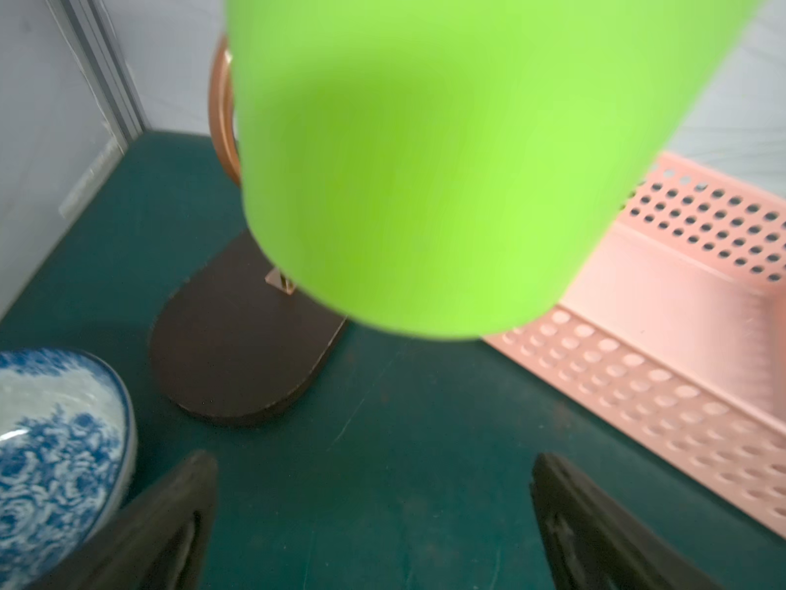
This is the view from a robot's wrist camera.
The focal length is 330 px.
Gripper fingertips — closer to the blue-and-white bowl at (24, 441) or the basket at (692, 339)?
The blue-and-white bowl.
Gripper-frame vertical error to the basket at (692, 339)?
Down: 7.7 cm.
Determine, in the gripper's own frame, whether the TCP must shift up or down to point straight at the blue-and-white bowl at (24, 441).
Down.
